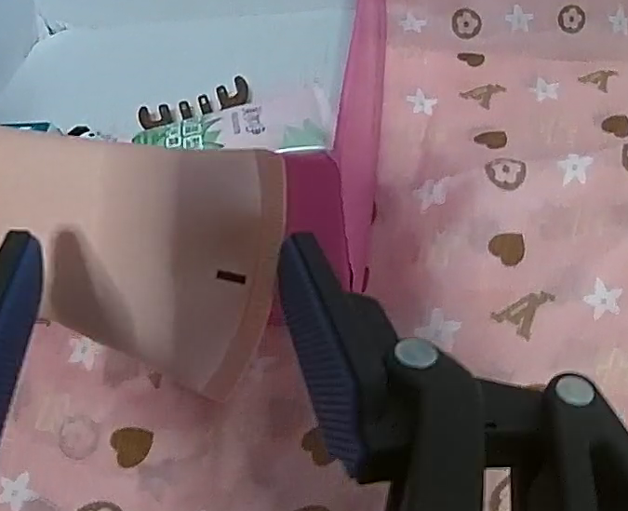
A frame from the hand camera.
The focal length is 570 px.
Tell me the distance from the viewpoint to the cloth-covered desk @ x=598, y=263. Use inches. Tell me briefly.
Answer:
Estimated at 9.4 inches.
In this picture, how far from the camera is the point at x=520, y=280, in inches? Tell me briefly.
Answer:
Around 9.6 inches.
distance from camera to the point at x=240, y=435, in inches? Tell me briefly.
Answer:
It's about 8.6 inches away.
